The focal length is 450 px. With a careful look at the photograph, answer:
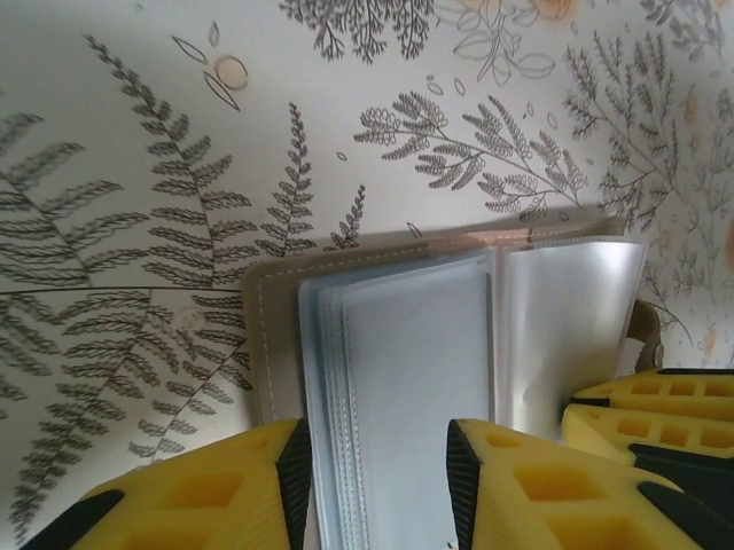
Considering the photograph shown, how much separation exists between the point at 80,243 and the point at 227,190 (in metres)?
0.03

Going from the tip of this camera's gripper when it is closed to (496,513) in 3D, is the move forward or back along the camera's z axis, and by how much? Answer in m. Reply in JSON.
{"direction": "back", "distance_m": 0.034}

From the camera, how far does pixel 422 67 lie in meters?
0.13

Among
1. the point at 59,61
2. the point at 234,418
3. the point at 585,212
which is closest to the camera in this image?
the point at 59,61

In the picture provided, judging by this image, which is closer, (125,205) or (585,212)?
(125,205)

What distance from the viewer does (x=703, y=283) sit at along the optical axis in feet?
0.84

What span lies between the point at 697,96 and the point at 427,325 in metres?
0.21

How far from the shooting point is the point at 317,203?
0.12 metres

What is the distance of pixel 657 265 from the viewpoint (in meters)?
0.22

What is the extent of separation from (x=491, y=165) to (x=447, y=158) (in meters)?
0.02

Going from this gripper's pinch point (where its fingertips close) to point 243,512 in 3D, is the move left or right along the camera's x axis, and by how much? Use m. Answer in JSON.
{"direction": "left", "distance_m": 0.018}

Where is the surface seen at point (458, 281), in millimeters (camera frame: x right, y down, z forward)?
(27, 2, 137)

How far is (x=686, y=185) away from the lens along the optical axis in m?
0.23

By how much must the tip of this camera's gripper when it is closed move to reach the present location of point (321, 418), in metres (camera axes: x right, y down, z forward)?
(-0.015, 0.004, 0.027)

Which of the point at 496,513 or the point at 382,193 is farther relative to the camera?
the point at 382,193

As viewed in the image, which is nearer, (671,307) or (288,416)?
(288,416)

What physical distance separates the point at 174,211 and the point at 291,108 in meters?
0.04

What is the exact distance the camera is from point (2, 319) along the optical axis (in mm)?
85

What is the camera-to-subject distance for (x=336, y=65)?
117 mm

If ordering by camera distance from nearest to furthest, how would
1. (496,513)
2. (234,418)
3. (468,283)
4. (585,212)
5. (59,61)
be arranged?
(496,513), (59,61), (234,418), (468,283), (585,212)

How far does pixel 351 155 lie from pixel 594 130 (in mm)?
117

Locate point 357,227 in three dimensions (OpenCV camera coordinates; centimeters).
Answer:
(-0.4, -1.4, 12.6)

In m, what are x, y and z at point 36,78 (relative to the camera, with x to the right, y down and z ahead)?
(-0.064, -0.038, 0.084)

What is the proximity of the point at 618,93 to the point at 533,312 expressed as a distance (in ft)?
0.35

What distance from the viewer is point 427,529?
145 mm

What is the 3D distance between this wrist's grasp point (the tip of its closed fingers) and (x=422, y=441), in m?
0.05

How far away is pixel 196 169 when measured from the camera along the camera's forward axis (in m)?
0.10
